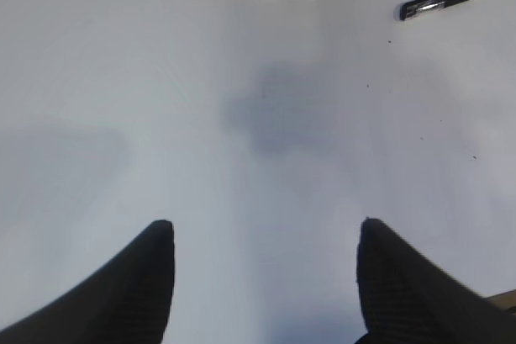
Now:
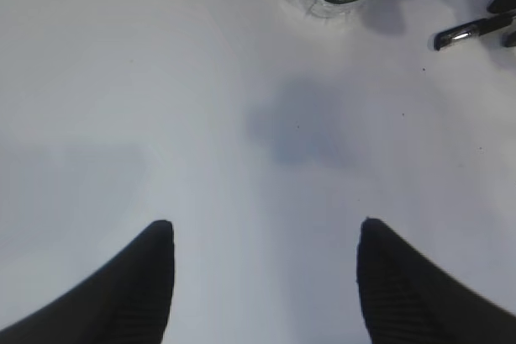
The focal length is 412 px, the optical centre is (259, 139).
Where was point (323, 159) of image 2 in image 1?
[290, 127]
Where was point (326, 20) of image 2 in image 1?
out of view
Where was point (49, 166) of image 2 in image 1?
[5, 133]
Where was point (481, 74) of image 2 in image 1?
[444, 45]
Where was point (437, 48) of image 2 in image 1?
[402, 18]
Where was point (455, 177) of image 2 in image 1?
[415, 146]
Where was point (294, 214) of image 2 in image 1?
[260, 181]
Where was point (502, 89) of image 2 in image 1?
[463, 61]
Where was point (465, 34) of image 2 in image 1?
[431, 5]
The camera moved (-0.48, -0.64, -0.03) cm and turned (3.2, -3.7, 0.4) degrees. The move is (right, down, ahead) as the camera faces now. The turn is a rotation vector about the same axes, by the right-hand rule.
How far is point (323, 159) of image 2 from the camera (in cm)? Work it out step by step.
Match in image 1: (290, 127)
Lens distortion: small
With the camera's turn undone = (290, 127) rotated by (-3.2, 3.7, -0.4) degrees = (317, 150)
Parallax in y = 150 - 159 = -9 px, too small to triangulate
Depth ≈ 30.4 cm
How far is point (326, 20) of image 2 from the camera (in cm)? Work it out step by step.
Match in image 1: out of view, so can't triangulate
Depth ≈ 32.5 cm
